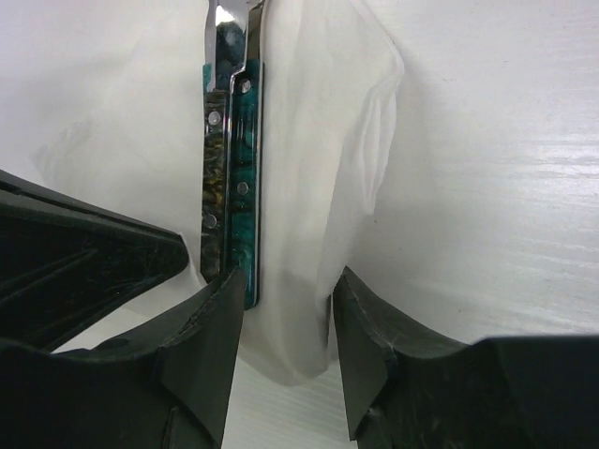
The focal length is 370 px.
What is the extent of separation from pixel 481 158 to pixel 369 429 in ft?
0.350

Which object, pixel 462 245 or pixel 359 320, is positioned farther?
pixel 462 245

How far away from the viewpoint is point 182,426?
0.233ft

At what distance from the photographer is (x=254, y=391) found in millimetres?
183

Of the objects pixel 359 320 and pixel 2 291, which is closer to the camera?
pixel 359 320

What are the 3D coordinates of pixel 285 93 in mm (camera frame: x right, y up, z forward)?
(-6, 61, 172)

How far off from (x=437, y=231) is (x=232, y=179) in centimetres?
9.1

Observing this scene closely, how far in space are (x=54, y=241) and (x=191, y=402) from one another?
87mm

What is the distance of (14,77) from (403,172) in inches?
11.21

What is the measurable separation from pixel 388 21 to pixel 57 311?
16.9cm

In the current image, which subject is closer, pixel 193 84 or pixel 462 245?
pixel 462 245

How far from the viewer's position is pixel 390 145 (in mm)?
151

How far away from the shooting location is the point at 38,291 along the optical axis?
4.98 inches

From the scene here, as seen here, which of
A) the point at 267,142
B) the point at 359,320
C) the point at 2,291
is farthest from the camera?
the point at 267,142

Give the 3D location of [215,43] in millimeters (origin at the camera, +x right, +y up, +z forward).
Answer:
(-38, 82, 167)

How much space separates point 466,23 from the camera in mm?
138

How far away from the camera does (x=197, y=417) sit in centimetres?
7.8

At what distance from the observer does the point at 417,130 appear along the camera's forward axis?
0.147 metres

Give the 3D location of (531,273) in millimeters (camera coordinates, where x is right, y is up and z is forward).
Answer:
(83, -17, 131)

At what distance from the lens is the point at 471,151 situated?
5.45 inches

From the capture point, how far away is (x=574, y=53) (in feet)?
0.407

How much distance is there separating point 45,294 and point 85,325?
0.018 m

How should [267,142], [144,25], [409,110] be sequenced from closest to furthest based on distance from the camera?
1. [409,110]
2. [267,142]
3. [144,25]
